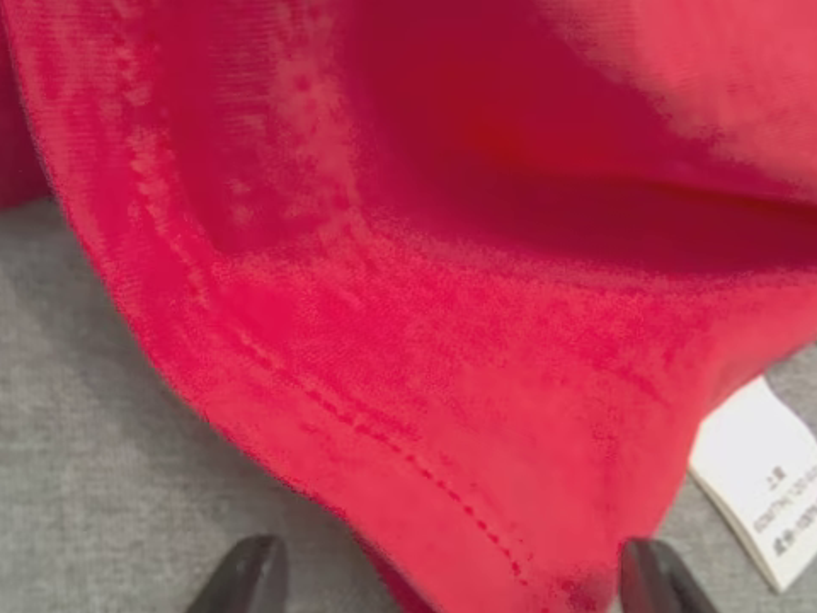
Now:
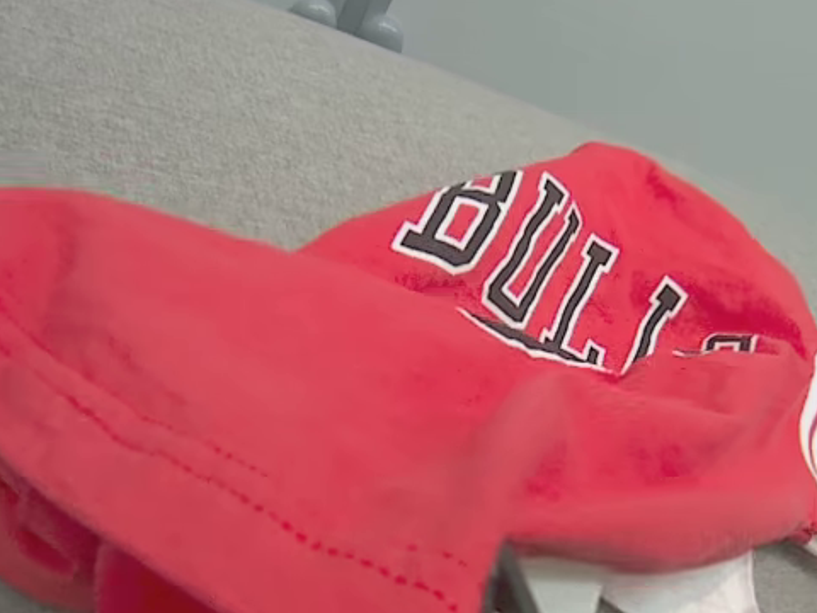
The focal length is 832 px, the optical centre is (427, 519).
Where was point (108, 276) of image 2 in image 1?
out of view
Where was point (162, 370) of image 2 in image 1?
out of view
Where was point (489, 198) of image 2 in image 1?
out of view
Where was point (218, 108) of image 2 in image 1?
out of view
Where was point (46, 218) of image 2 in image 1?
out of view
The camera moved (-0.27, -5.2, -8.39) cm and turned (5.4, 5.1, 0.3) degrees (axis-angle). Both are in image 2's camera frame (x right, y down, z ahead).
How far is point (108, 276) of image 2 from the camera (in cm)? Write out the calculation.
In image 1: out of view, so can't triangulate
Depth ≈ 16.2 cm
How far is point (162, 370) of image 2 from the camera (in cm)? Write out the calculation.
In image 1: out of view, so can't triangulate
Depth ≈ 14.8 cm
